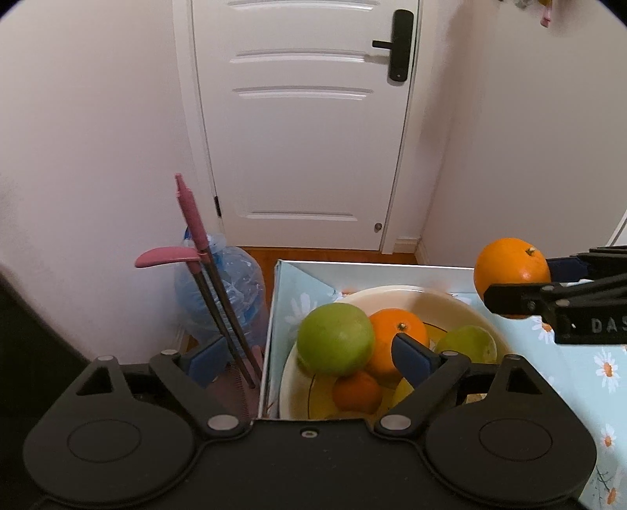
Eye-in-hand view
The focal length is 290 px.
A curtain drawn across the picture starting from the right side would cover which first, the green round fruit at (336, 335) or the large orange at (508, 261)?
The large orange
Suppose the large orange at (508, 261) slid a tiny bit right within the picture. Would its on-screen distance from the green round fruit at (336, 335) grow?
Yes
